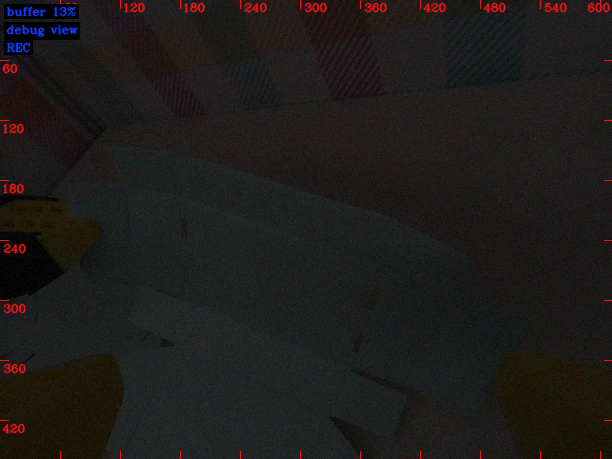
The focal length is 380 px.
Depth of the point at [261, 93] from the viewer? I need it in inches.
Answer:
24.9
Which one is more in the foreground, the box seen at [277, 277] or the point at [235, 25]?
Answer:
box seen at [277, 277]
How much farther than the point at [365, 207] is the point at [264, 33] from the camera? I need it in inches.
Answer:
4.5
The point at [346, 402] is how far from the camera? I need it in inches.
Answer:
11.1
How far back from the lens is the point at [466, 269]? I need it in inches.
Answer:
7.8
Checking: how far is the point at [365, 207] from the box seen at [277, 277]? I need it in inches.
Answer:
7.6
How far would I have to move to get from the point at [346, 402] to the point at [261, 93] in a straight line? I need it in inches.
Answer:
20.3
